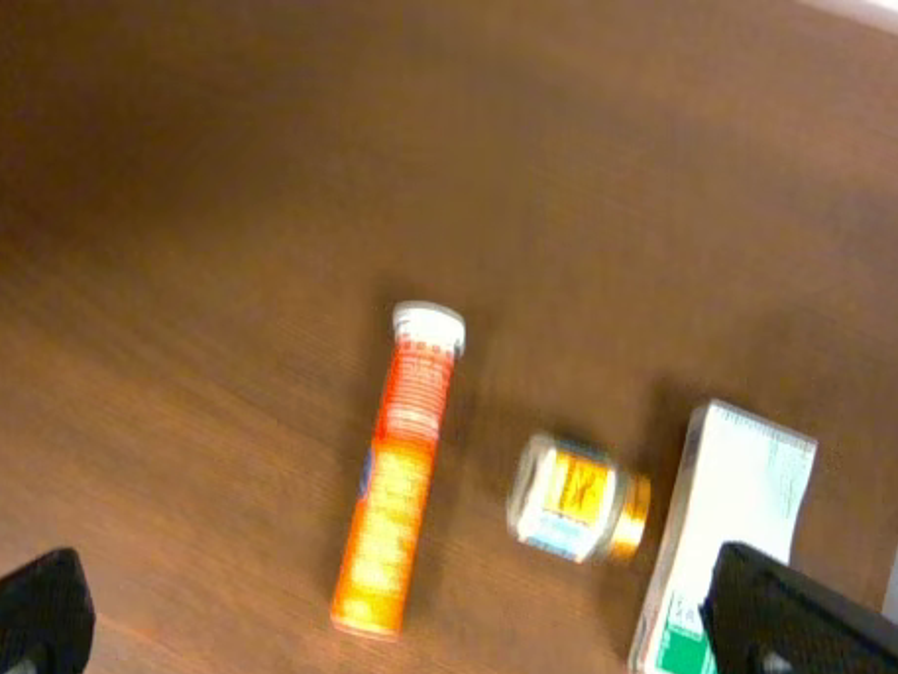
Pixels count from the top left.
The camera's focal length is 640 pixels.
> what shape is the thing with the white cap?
a long, thin cylinder
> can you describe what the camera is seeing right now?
a few small items are lying on a brown surface: an orange and red tube with a white cap, a little jar with a gold-coloured lid, and a white box with some green on it. dark gripper fingers poke in at the lower left and lower right, and the right one covers part of the box.
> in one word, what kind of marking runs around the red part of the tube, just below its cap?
stripes
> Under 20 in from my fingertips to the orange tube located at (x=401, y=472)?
yep
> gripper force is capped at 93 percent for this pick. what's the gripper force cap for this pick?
93 percent
